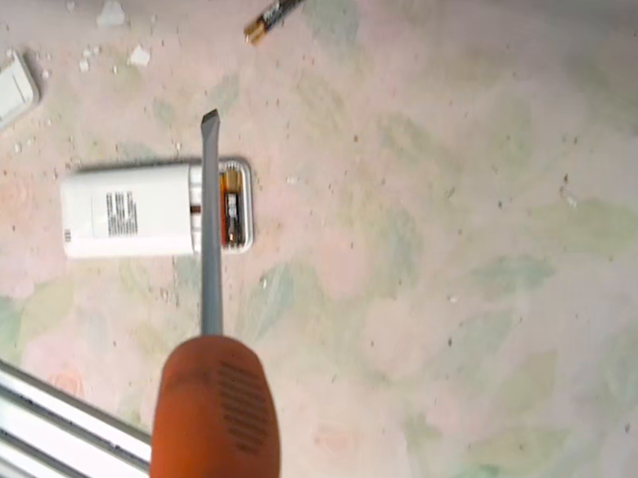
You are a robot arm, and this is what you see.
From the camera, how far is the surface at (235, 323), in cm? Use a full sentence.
The range from the camera to the surface at (235, 323) is 35.7 cm.

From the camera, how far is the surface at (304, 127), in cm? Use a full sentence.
The range from the camera to the surface at (304, 127) is 34.5 cm.

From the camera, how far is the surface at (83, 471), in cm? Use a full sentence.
The range from the camera to the surface at (83, 471) is 37.4 cm.

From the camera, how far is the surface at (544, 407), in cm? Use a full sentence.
The range from the camera to the surface at (544, 407) is 34.5 cm.

